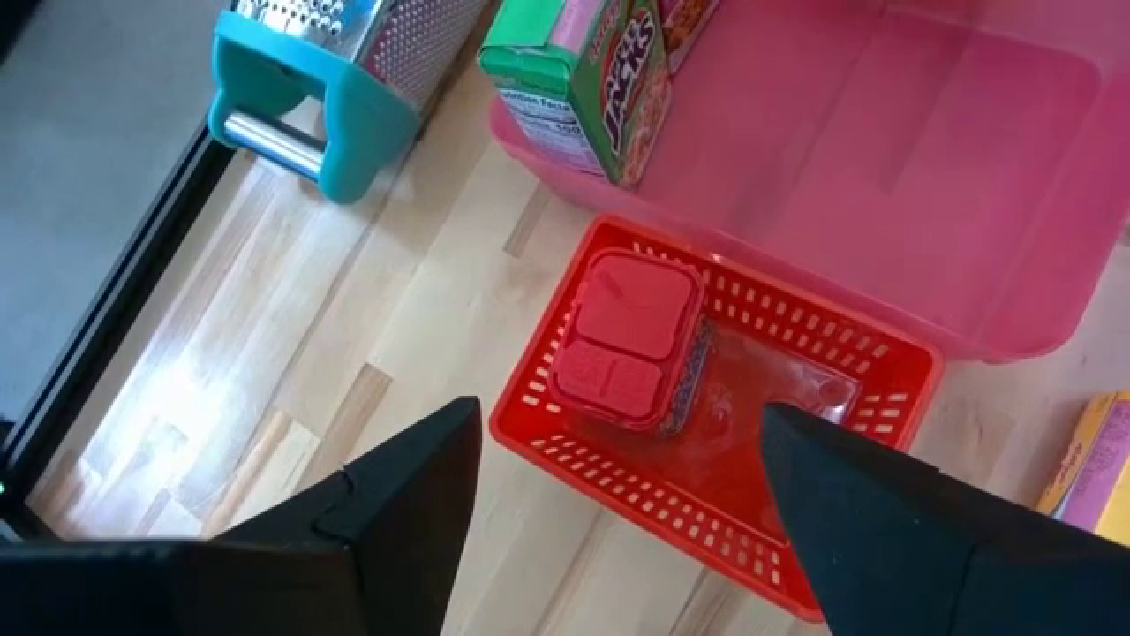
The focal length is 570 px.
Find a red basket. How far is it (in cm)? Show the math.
Position in the image: (583, 474)
Edge pixels: (649, 531), (775, 280)
Apparent size = sqrt((775 - 649)^2 + (531 - 280)^2) = 281 px
Real size ≈ 11.2 cm
Distance from the camera = focal length * real size / apparent size = 570 * 11.2 / 281 = 22.7 cm
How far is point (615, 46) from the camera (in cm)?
23.1
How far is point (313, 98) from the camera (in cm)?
39.4
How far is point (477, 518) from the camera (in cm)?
30.2
